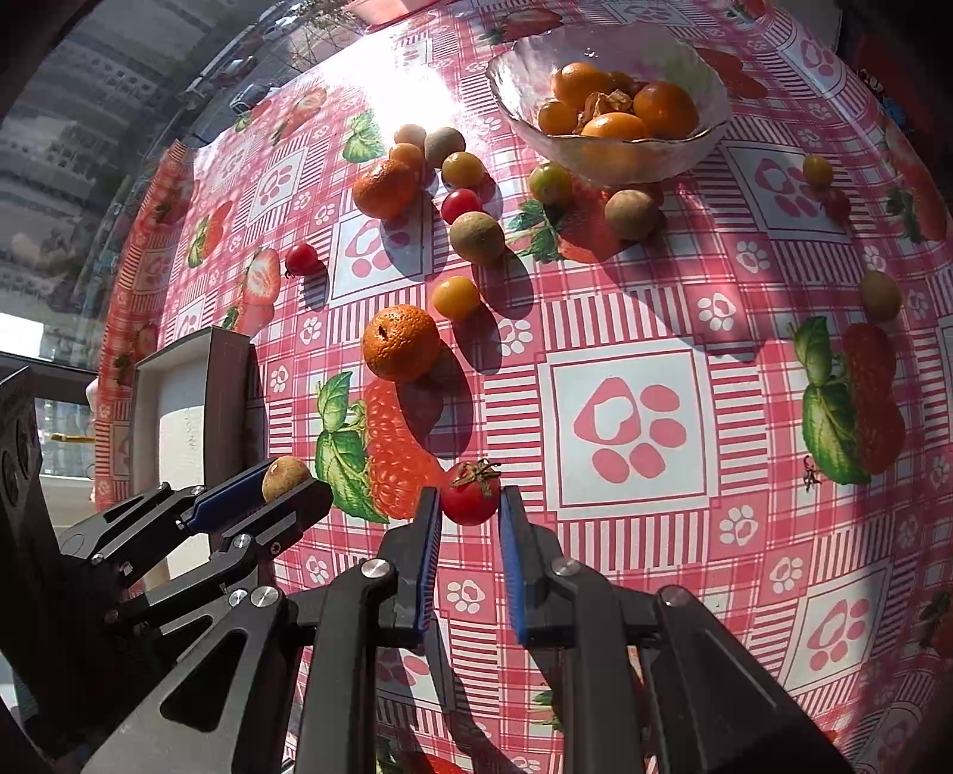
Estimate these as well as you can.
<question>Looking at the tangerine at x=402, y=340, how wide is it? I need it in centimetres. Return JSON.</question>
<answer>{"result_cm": 3.5}</answer>
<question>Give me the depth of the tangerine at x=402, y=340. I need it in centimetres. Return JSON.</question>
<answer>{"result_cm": 15.4}</answer>
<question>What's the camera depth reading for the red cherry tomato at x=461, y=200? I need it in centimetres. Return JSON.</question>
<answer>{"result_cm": 16.6}</answer>
